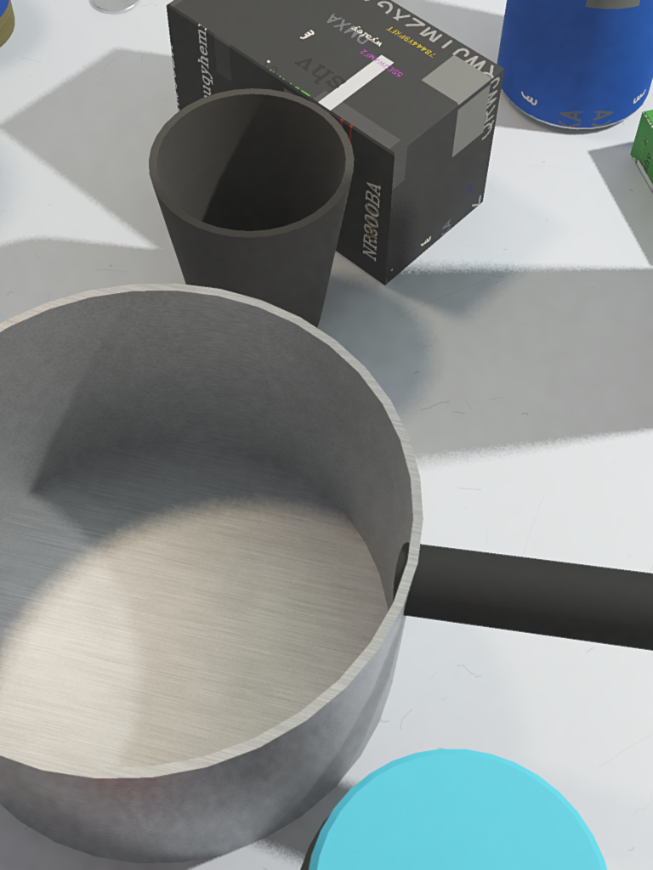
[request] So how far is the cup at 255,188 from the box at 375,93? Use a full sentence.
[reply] The straight-line distance between the cup at 255,188 and the box at 375,93 is 6.2 cm.
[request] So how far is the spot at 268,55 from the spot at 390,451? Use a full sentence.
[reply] The straight-line distance between the spot at 268,55 and the spot at 390,451 is 19.4 cm.
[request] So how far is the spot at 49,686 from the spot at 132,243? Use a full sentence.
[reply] The straight-line distance between the spot at 49,686 and the spot at 132,243 is 20.8 cm.
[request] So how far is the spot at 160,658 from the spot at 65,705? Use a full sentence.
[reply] The straight-line distance between the spot at 160,658 and the spot at 65,705 is 3.6 cm.
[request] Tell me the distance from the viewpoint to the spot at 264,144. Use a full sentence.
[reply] The estimated depth of the spot at 264,144 from the camera is 51.5 cm.
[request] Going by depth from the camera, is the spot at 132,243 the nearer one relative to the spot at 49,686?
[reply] no
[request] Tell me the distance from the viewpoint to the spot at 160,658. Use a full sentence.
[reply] By my estimate, the spot at 160,658 is 46.2 cm from the camera.
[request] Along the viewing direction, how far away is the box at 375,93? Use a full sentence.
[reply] Looking through the camera, the box at 375,93 is about 51.2 cm away.
